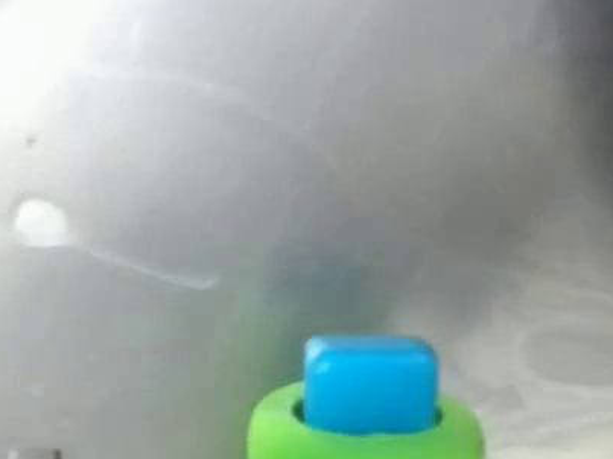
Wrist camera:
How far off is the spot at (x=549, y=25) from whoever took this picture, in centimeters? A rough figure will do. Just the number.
21

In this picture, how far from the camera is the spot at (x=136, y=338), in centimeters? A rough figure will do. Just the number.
21

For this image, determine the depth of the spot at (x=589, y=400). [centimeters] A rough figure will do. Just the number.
22

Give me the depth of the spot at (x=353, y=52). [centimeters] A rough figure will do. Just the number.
20

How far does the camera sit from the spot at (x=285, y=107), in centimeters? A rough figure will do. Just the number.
20

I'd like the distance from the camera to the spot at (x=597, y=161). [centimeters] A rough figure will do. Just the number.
21

